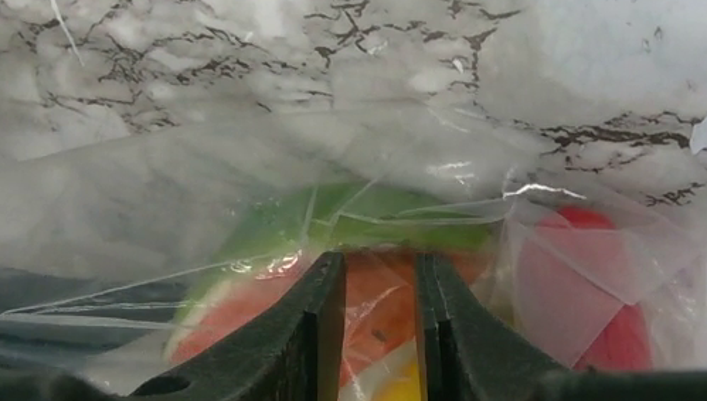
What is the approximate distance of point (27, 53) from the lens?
0.23 m

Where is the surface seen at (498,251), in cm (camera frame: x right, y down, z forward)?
(3.7, 1.3, 15.3)

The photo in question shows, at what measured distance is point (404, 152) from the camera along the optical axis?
0.16 meters

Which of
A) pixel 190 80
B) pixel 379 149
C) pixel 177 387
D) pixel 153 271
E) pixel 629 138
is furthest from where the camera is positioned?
pixel 153 271

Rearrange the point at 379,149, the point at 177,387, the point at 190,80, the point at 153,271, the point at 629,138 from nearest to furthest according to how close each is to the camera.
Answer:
the point at 177,387 → the point at 629,138 → the point at 379,149 → the point at 190,80 → the point at 153,271

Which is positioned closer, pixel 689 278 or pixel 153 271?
pixel 689 278

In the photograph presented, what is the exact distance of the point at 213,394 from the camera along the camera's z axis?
0.07 metres

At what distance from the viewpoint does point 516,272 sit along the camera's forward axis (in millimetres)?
148

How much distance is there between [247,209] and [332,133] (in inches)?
1.92

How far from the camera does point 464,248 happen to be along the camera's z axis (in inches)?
6.16

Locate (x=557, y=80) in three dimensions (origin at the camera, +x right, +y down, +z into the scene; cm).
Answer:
(4.5, -2.6, 13.1)

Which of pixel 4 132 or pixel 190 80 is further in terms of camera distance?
pixel 4 132

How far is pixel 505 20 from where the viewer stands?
0.13m

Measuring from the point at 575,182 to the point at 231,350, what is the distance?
9.1 centimetres

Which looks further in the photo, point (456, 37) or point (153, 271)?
point (153, 271)

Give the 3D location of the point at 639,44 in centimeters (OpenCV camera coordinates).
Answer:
(5.8, -3.2, 11.8)

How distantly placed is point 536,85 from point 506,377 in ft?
0.26

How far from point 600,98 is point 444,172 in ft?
0.14

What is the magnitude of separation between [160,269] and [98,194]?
0.04 metres

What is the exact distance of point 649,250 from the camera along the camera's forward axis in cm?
13.6

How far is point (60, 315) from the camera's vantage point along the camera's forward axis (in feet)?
0.73

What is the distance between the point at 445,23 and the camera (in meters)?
0.14

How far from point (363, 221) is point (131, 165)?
103 mm
